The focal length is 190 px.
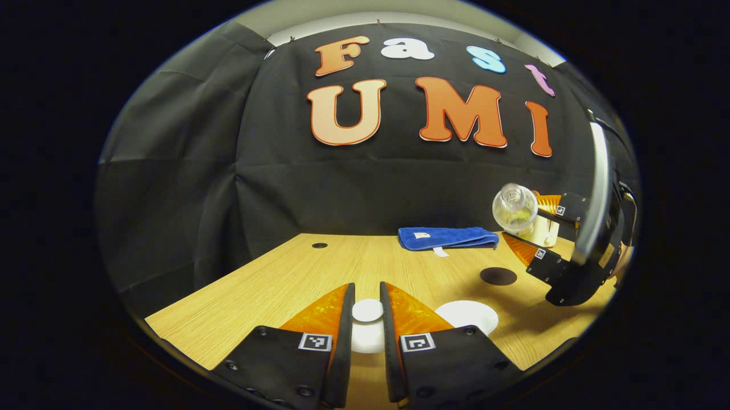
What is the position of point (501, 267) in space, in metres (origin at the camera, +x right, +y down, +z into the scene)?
(0.339, 0.166, 0.340)

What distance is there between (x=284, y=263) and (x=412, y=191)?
1.612 ft

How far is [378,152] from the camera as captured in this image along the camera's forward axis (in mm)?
614

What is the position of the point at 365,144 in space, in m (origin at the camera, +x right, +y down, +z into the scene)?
(0.001, -0.259, 0.612)

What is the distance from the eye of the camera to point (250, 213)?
0.621 m

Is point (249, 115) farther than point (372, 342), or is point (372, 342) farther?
point (249, 115)

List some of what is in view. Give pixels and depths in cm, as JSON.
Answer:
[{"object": "back cloth wall", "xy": [341, 187], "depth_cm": 65.7}, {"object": "table", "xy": [297, 273], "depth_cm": 38.6}]

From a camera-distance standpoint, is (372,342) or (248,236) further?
(248,236)

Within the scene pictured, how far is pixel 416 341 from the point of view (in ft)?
0.206

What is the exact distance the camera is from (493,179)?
56.5 cm

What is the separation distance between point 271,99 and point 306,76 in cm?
19.8

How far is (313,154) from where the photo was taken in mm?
636

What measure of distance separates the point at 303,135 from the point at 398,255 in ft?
1.958

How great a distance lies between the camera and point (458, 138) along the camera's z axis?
1.820 ft

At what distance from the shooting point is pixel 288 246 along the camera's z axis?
56.6 centimetres

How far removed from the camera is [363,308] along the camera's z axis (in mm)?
105

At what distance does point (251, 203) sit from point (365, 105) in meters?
0.605
